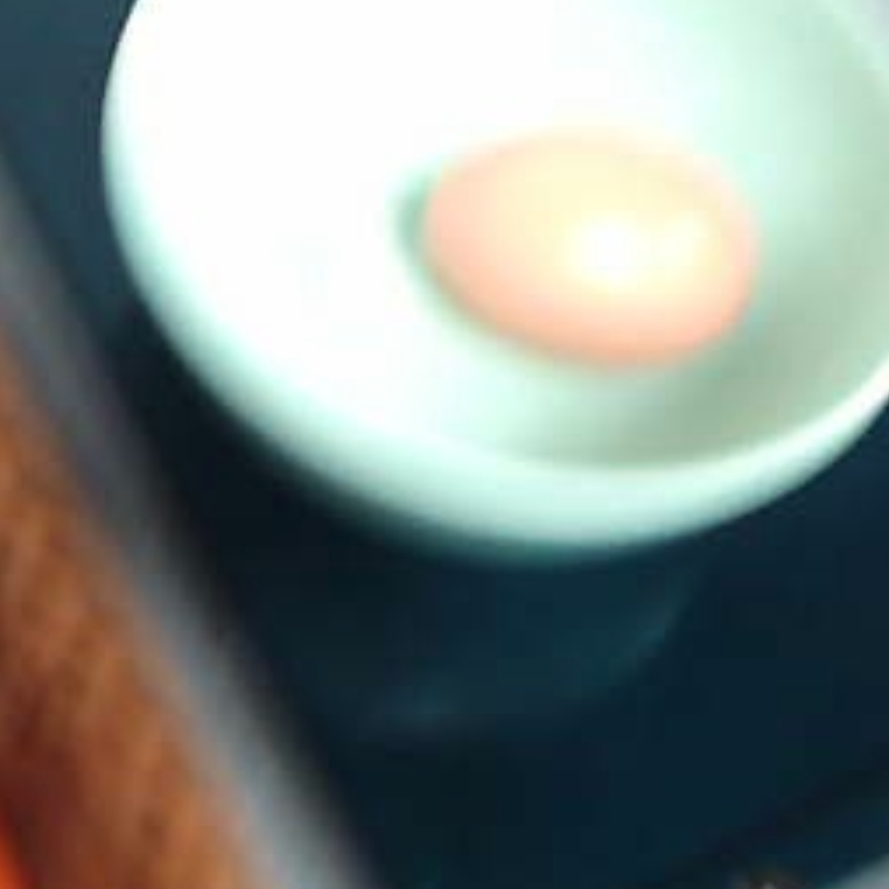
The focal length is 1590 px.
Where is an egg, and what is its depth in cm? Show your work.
Pixel: (596, 246)
Endpoints: (426, 212), (752, 277)
Size in the image = √((752 − 426)² + (277 − 212)²) = 332 px
True size ≈ 6.3 cm
Depth = focal length × true size ÷ size in the image = 1590 × 6.3 ÷ 332 = 30.2 cm
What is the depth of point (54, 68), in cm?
31.7
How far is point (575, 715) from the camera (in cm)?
28.1
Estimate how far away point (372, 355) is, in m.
0.300
